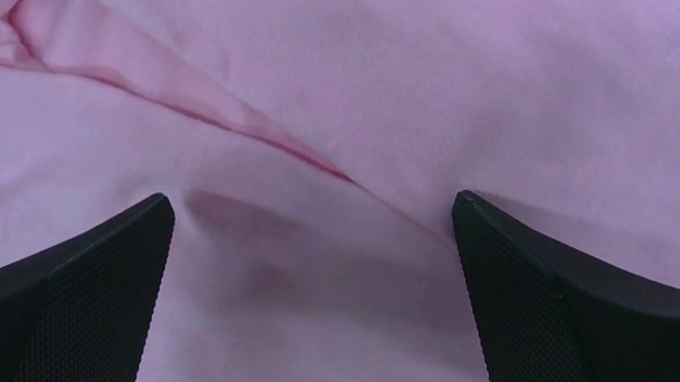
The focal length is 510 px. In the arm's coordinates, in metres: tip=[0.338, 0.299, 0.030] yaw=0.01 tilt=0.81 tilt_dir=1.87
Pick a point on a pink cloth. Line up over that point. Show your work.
Pink cloth: at (302, 30)
Going straight down, the gripper lands at: (317, 199)
Offset right in the image ≈ -0.003 m
Offset up in the image ≈ 0.051 m
Image right, in the arm's axes = (cos(yaw), sin(yaw)) = (cos(0.01), sin(0.01)) = (1.000, 0.010)
Image up, in the arm's axes = (-sin(yaw), cos(yaw)) = (-0.010, 1.000)
Move = offset right × image right + offset up × image up = -0.003 × (1.000, 0.010) + 0.051 × (-0.010, 1.000) = (-0.004, 0.051) m
Goal = tip + move = (0.338, 0.299) + (-0.004, 0.051) = (0.334, 0.350) m
Distance to move = √((-0.004)² + 0.051²) = 0.051 m
Lined up before the move (within 0.02 m)? 0.051 ≥ 0.02, so no
